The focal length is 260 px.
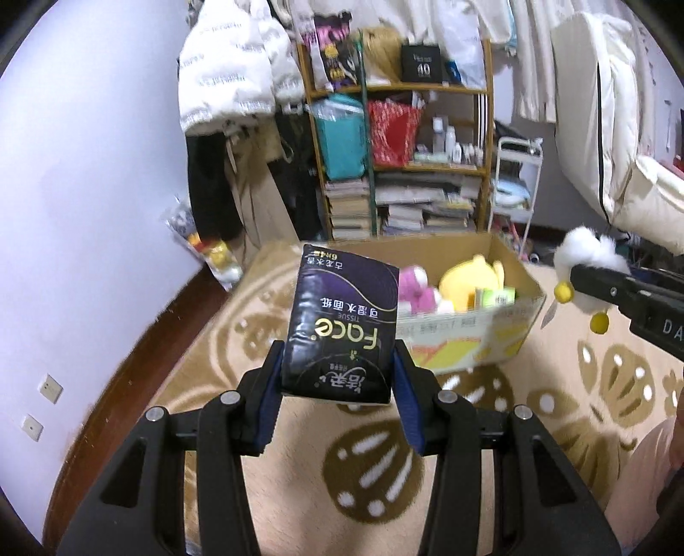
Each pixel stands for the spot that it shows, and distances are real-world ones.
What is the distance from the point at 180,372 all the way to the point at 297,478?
256 millimetres

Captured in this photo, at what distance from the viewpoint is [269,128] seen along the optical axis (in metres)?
0.898

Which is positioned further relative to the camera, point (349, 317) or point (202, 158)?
point (202, 158)

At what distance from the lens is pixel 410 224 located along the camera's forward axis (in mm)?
1090

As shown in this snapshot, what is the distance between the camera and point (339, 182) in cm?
100.4

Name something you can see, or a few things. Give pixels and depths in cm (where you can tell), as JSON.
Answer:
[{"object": "cardboard box", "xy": [491, 342], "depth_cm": 25.8}, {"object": "lilac wall", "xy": [86, 192]}, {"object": "yellow plush", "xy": [470, 278], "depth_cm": 32.2}, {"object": "pink plush", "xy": [412, 286], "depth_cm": 27.3}]

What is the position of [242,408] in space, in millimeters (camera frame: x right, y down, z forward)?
(-30, 41, 72)

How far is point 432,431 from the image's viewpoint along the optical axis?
0.216 ft

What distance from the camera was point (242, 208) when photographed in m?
1.004

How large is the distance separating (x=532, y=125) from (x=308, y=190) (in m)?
1.130

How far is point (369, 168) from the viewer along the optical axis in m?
0.891

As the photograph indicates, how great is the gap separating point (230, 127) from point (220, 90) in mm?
215

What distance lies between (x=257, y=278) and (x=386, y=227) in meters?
0.743

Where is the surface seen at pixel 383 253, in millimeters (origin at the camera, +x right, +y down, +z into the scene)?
(61, -35, 349)

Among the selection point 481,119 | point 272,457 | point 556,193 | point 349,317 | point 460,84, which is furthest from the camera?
point 556,193

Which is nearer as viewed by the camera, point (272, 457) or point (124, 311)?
point (272, 457)

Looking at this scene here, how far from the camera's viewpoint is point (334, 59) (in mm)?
697

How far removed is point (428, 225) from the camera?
1090 millimetres
